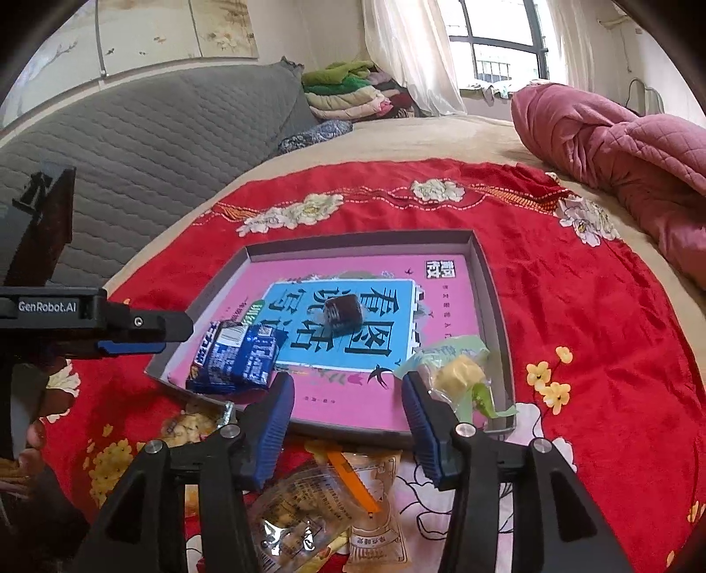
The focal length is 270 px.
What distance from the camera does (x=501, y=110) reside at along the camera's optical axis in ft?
5.84

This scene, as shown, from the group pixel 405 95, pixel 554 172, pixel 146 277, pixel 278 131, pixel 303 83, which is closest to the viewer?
pixel 146 277

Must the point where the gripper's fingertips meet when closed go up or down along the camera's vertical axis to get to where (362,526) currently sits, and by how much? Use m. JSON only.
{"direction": "down", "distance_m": 0.076}

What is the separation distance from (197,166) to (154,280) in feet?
1.94

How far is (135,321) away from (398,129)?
127.5 cm

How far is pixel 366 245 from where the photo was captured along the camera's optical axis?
0.31 meters

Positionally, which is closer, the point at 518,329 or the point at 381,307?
the point at 518,329

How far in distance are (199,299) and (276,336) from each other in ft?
0.42

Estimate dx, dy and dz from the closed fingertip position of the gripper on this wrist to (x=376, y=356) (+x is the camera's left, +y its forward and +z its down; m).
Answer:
(-0.020, 0.080, 0.001)

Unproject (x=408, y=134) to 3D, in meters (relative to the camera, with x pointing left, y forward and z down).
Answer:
(-0.233, 0.893, -0.686)

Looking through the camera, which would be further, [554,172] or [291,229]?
[554,172]

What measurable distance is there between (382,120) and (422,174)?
1285mm

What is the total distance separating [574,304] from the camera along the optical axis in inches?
7.50

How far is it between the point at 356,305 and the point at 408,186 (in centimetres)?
32.6

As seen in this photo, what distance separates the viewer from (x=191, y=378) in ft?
0.70

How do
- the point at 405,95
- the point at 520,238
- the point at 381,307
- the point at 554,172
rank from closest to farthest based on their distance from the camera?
the point at 381,307 → the point at 520,238 → the point at 554,172 → the point at 405,95

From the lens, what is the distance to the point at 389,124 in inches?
46.63

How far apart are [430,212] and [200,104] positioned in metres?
0.98

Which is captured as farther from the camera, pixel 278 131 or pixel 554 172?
pixel 278 131

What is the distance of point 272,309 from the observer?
0.920ft

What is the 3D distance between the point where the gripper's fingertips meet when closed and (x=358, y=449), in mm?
59

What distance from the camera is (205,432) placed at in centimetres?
16.7

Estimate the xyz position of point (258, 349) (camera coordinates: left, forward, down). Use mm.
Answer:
(73, 208, 33)

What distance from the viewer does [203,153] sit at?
29.39 inches

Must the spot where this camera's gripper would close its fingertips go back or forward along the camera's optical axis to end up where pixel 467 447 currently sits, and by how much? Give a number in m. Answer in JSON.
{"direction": "back", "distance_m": 0.062}

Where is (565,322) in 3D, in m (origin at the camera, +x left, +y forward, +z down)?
(-0.188, 0.181, 0.012)

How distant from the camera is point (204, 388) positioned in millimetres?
191
